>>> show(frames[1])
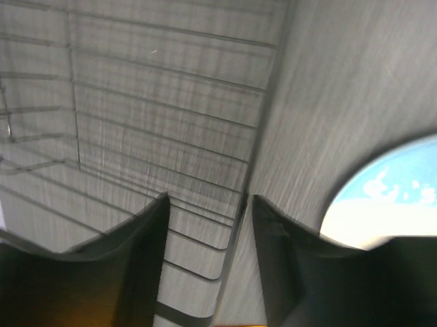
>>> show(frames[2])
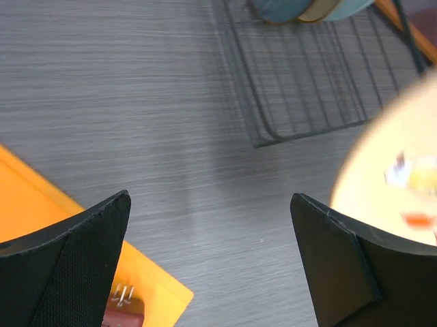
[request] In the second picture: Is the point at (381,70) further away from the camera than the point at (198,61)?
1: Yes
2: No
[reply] 1
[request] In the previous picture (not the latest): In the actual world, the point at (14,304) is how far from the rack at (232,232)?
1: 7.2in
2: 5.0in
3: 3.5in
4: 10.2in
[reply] 4
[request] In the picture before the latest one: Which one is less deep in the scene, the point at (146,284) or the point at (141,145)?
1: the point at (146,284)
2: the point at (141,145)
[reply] 1
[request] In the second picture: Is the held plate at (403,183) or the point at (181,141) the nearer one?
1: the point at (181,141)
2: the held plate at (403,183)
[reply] 2
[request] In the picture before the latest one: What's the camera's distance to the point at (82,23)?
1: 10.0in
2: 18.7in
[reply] 1
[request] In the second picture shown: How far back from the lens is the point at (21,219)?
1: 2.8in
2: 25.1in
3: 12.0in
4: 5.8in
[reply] 3
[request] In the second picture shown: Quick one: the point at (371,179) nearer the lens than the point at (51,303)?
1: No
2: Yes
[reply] 1
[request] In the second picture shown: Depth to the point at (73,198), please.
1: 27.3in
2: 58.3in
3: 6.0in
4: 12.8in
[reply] 4
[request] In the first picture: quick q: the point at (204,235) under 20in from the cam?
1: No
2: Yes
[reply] 2
